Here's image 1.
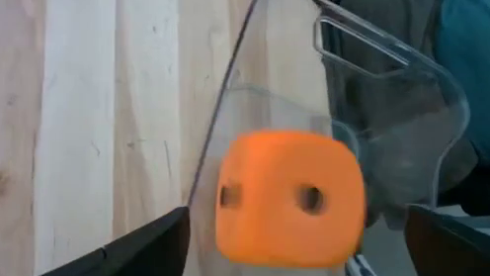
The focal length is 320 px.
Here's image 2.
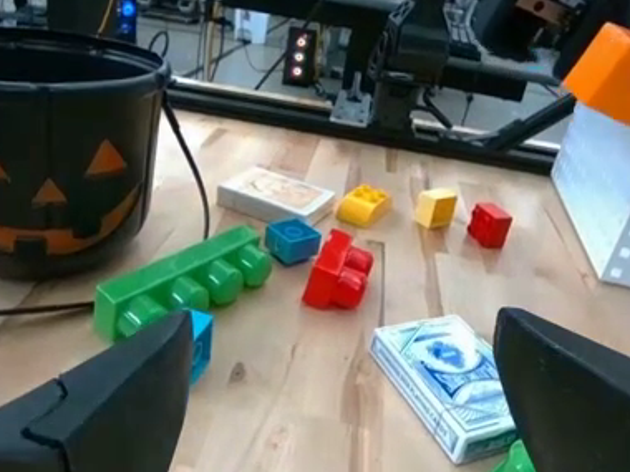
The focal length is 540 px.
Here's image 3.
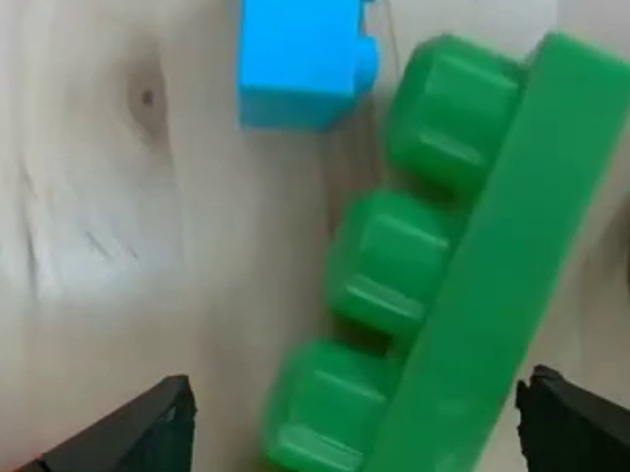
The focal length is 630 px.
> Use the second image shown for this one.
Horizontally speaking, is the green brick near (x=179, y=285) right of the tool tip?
nope
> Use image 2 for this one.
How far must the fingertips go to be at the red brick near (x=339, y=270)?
264 mm away.
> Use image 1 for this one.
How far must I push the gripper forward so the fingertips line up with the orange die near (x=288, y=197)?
68 mm in the pointing direction.
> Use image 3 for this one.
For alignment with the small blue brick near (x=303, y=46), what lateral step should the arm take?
Maybe 11 mm to the left.
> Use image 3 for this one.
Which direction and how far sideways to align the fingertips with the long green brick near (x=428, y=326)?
10 mm to the right, more or less.
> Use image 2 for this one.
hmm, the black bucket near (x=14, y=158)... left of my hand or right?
Easy: left.
